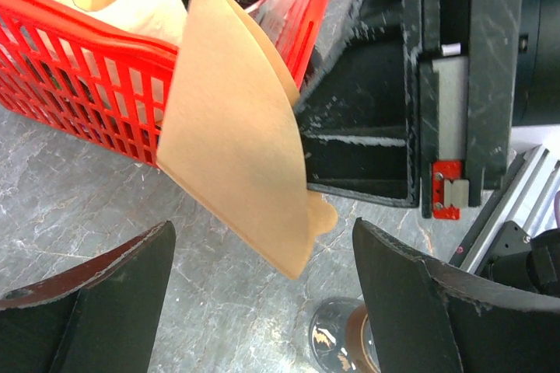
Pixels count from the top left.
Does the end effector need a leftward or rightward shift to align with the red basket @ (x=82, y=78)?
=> left
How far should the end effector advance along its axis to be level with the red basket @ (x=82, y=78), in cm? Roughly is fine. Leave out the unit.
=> 14
